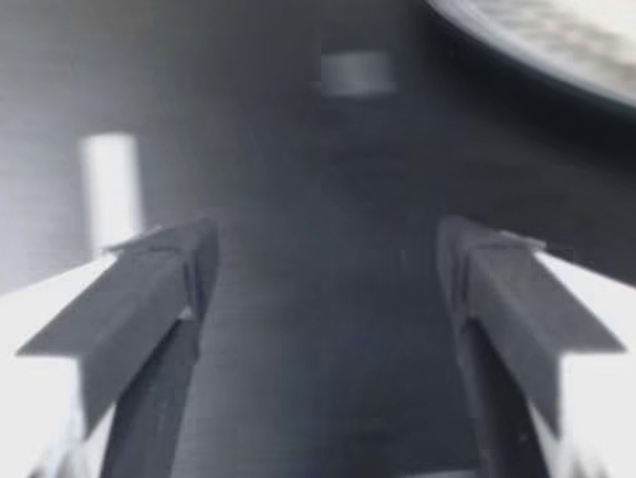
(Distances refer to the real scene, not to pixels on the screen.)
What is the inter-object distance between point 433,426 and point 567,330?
0.25 meters

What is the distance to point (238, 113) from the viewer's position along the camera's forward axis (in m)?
0.35

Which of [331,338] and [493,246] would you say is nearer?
[493,246]

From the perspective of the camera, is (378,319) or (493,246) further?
(378,319)

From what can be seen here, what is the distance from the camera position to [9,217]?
0.35 m

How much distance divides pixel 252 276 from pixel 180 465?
7.8cm

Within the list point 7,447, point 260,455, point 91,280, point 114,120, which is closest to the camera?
point 7,447

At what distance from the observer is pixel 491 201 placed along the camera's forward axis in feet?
1.09

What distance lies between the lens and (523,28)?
1.022 feet

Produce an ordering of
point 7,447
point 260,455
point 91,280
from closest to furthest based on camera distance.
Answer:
1. point 7,447
2. point 91,280
3. point 260,455

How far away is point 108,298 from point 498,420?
0.161ft

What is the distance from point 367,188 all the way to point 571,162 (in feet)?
0.27

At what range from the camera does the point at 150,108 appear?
359mm

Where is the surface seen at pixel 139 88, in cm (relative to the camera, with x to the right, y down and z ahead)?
(-7.7, -6.5, 36.2)

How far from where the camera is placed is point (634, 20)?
12.24 inches

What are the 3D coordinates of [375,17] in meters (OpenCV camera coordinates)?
(0.025, -0.094, 0.357)

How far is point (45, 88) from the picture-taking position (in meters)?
0.37

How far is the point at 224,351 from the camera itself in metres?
0.33

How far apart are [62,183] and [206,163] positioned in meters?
0.06

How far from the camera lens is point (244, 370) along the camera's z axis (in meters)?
0.33

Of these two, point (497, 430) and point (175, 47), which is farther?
point (175, 47)

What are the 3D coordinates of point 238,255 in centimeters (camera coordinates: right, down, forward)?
(-3.2, 0.7, 33.8)

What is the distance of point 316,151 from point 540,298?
0.27 meters
